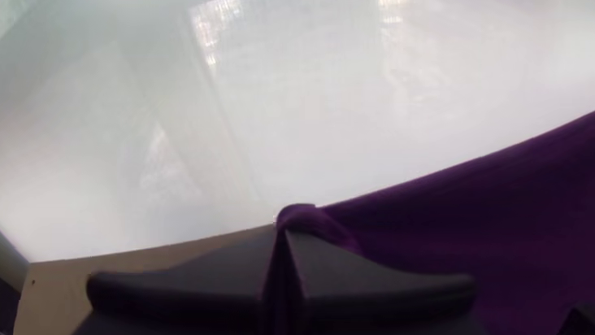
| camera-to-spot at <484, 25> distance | 0.240 m |
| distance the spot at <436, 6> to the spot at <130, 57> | 0.306 m |
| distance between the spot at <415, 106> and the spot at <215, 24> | 0.226 m |
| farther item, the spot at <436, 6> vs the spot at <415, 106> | The spot at <415, 106> |
